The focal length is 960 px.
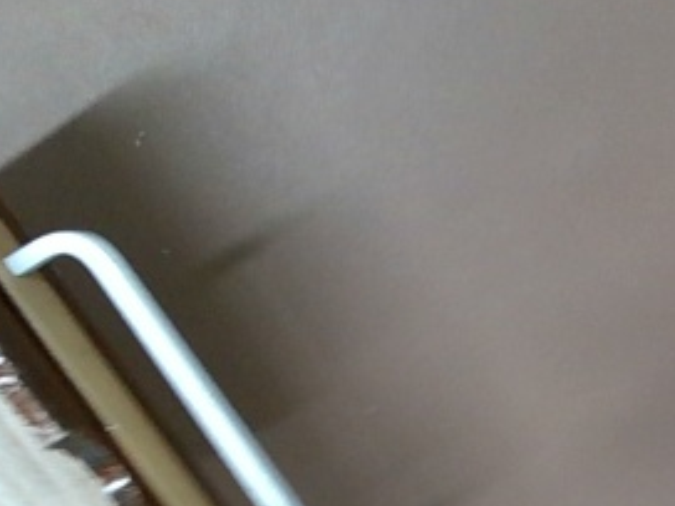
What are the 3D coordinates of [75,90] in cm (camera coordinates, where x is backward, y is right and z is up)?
(-50.3, -12.2, 7.6)

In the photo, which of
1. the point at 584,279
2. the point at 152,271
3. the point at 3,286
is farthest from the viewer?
the point at 152,271

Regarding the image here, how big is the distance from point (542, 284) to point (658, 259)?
0.195 feet

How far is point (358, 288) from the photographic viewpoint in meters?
0.491

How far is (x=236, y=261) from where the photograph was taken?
0.501 m

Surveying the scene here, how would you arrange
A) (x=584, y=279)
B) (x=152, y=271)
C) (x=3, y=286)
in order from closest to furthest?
(x=3, y=286) → (x=584, y=279) → (x=152, y=271)

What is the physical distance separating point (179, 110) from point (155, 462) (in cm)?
19.8

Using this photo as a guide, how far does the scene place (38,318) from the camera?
35.4 cm

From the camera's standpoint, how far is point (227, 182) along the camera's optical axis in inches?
19.53

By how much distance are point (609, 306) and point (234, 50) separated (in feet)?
0.718

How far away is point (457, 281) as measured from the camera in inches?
18.97

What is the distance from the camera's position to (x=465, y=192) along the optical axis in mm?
476

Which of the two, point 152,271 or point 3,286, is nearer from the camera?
point 3,286

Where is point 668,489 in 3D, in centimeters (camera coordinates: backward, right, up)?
(-47.5, 17.3, -12.4)

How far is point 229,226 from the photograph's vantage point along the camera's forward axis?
49.9 cm

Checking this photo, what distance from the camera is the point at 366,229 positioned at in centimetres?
48.7

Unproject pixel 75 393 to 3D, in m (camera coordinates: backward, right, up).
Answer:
(-0.346, -0.088, -0.049)

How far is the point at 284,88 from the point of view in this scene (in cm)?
48.5

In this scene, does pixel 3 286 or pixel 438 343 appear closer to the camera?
pixel 3 286

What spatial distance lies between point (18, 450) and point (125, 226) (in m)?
0.140

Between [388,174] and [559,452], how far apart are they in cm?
16.7

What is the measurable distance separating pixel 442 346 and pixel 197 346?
0.125 metres
